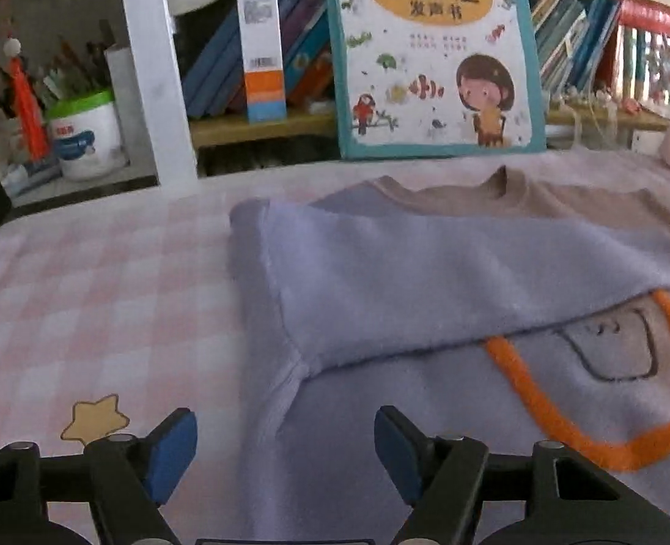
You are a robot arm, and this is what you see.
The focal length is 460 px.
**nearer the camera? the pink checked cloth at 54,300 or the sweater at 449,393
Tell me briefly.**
The sweater.

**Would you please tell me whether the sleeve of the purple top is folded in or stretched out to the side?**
The sleeve is folded in across the front of the top.

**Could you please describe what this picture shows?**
A two-jawed gripper is in front of a light purple garment lying on a pink and white checked surface, with books and a container on shelves behind it.

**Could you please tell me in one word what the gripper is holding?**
Nothing

